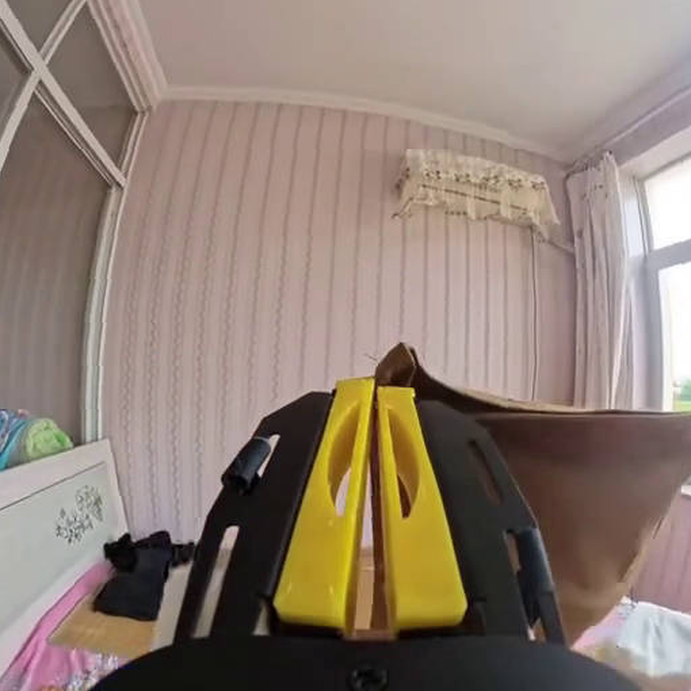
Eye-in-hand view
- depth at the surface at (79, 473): 5.1 feet
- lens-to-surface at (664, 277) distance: 6.9 feet
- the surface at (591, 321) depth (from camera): 7.6 feet
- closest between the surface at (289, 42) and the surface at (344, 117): The surface at (289, 42)
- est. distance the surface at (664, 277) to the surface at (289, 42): 9.5 feet
